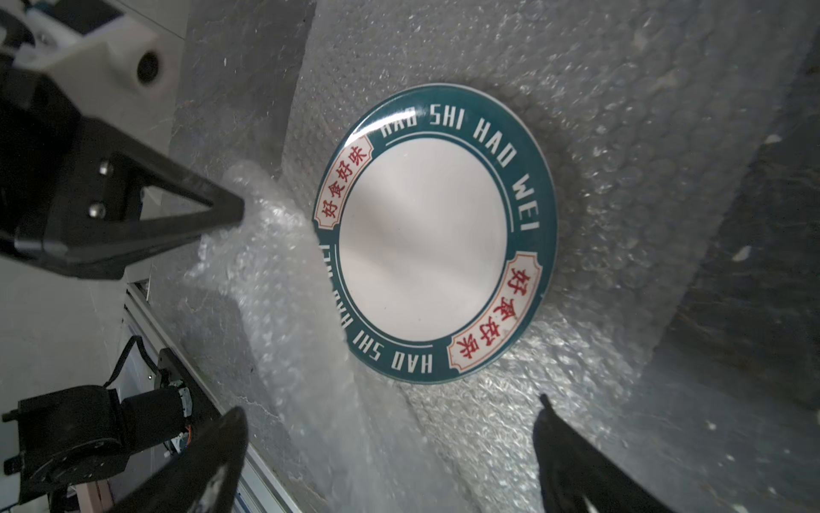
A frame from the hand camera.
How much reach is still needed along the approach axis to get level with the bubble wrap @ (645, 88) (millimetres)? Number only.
102
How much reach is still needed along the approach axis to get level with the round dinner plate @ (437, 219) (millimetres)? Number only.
126
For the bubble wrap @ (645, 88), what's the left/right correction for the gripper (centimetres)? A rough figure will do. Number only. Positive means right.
+12
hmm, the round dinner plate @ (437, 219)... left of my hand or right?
right
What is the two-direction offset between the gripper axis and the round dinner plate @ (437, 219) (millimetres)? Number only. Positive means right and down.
(+25, -20)
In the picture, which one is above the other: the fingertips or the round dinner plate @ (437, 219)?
the round dinner plate @ (437, 219)
